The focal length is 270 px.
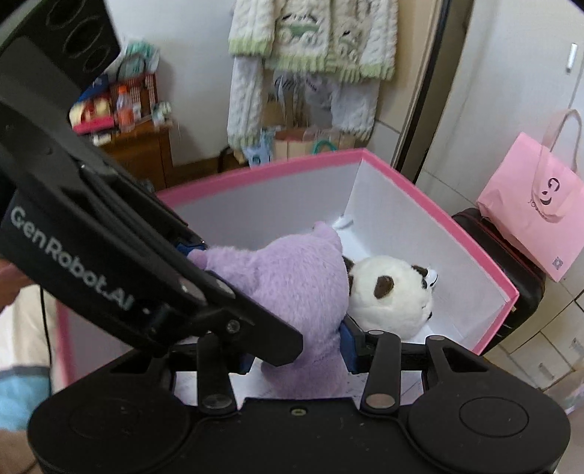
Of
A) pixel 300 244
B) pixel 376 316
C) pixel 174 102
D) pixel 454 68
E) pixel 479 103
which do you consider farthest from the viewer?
pixel 174 102

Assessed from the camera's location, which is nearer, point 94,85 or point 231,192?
point 231,192

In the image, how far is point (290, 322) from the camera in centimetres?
10.9

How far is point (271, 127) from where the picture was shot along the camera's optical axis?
1200 mm

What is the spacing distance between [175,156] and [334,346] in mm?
1514

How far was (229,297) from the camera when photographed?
0.272 feet

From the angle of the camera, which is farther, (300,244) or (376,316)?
(376,316)

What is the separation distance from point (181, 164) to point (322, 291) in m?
1.522

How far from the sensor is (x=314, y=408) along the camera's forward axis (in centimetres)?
5.2

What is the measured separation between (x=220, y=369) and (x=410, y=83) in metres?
1.087

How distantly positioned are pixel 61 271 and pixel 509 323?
2.680 feet

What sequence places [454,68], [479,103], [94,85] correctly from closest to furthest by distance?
[479,103] < [454,68] < [94,85]

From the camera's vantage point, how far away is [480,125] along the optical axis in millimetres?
629

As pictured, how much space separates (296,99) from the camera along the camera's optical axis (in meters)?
1.349

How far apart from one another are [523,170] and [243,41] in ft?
2.675

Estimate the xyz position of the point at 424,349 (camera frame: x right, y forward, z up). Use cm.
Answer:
(4.6, 8.4, -3.9)

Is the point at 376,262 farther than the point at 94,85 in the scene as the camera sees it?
No

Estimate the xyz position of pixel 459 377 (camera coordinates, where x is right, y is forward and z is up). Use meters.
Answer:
(0.044, 0.056, -0.036)

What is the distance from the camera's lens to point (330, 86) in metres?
1.025

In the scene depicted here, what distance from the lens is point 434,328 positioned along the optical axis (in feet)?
0.783

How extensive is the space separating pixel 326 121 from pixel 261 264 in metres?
1.255

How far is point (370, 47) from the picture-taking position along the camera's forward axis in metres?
0.745

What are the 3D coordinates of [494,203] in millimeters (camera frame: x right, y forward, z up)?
(512, 566, 98)
